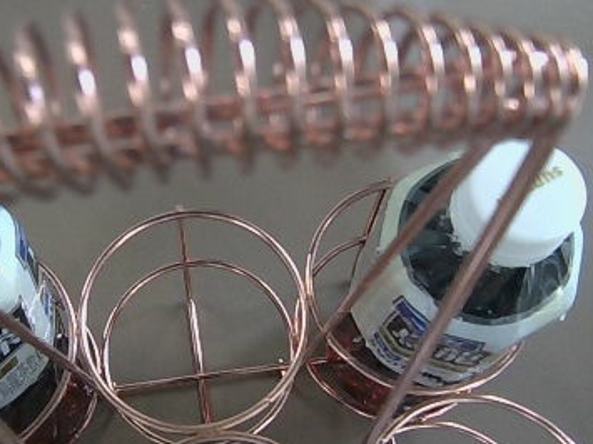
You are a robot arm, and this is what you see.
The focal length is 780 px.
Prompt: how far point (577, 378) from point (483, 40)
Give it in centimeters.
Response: about 35.9 centimeters

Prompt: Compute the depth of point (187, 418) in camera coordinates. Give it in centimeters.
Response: about 38.4 centimeters

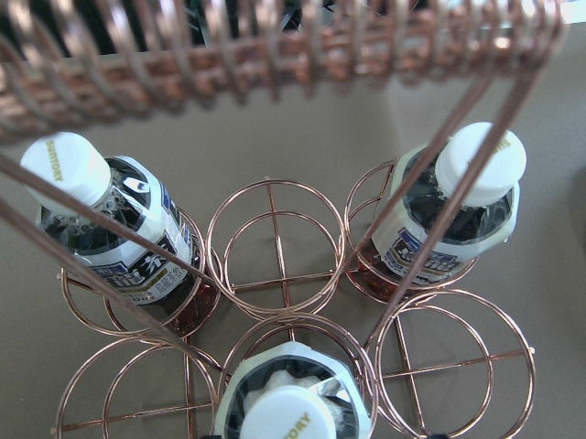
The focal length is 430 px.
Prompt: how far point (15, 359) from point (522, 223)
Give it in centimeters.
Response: about 45.1 centimeters

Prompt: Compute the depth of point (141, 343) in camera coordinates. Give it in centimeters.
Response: about 35.3 centimeters

